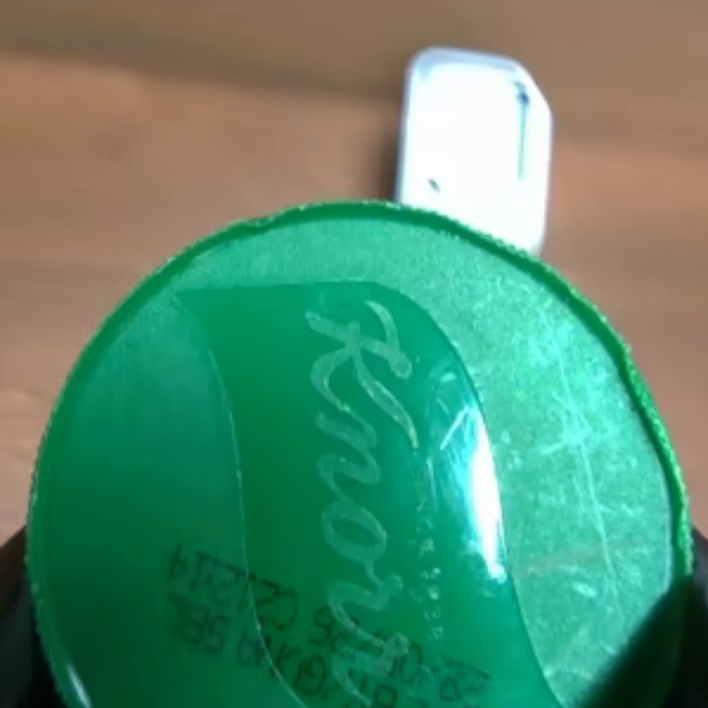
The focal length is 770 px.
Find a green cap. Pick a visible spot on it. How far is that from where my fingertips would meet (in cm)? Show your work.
Where the fingertips would meet: at (298, 558), depth ≈ 9.5 cm
Green cap: at (358, 505), depth ≈ 7.0 cm
Ahead = object depth − fingertip depth = 7.0 − 9.5 = -2.5 cm
Right of the fingertips ≈ 0.6 cm
Down from the fingertips ≈ -1.4 cm
Straight-line distance = √(ahead² + right² + down²) = √((-2.5)² + 0.6² + (-1.4)²) = 2.9 cm
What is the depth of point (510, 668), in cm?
6.7
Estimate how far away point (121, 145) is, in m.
0.55
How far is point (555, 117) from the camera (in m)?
0.61
